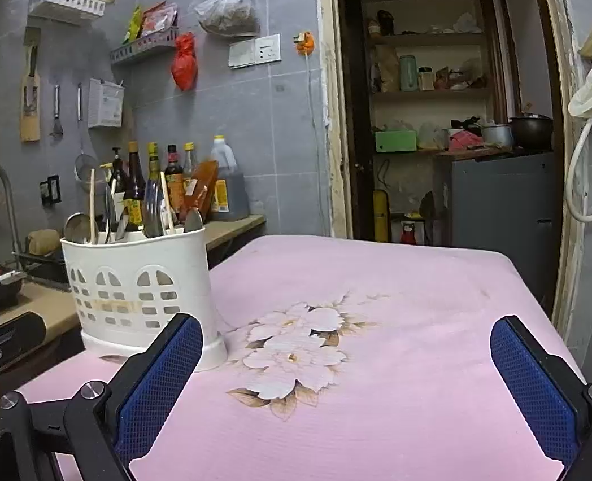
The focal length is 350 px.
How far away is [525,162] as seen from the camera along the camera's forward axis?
1.085m

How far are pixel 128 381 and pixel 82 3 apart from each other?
114.3cm

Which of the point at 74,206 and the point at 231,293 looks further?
the point at 74,206

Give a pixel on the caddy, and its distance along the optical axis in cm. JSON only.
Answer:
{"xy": [140, 291], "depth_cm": 29.5}

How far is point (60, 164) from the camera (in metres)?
0.881

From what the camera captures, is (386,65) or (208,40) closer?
(208,40)

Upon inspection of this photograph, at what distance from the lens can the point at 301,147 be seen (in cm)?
98.3

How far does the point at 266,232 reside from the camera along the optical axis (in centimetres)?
108.5

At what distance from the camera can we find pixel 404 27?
1898mm

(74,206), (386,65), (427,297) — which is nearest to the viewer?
(427,297)

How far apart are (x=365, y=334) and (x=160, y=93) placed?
43.77 inches

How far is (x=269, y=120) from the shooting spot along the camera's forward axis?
98.9cm

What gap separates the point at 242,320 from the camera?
401 millimetres

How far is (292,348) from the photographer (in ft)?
1.083

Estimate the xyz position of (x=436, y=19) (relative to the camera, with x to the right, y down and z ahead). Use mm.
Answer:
(889, -1455, 1808)

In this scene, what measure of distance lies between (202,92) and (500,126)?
4.094 ft

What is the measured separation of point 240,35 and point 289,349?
0.950m

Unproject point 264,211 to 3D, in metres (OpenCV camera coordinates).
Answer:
(-0.099, -0.087, 1.071)
